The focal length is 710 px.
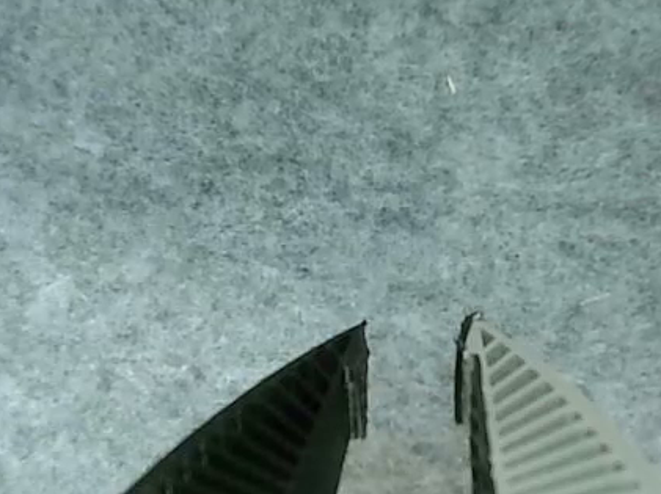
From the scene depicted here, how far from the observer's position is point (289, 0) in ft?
0.395

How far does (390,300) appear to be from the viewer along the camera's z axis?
133 millimetres

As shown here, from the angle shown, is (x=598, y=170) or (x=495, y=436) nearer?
(x=495, y=436)

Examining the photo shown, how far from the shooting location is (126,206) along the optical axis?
0.134 meters

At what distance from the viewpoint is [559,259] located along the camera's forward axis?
0.128 metres

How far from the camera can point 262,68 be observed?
12.4cm

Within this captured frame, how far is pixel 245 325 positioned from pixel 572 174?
2.64 inches

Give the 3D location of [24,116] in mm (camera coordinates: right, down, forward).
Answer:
(-54, -23, 131)

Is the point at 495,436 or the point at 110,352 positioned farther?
the point at 110,352

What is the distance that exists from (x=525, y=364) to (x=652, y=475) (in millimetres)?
30

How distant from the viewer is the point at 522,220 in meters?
0.127

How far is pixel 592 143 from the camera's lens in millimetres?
122

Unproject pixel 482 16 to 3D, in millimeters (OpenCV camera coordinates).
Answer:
(26, -39, 118)

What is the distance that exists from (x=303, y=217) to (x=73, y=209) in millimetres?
43

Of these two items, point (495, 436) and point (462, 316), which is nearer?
point (495, 436)

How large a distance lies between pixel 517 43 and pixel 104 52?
0.071 metres

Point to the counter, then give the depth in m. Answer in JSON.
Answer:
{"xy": [200, 105], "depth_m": 0.127}

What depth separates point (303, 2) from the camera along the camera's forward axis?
0.120 metres
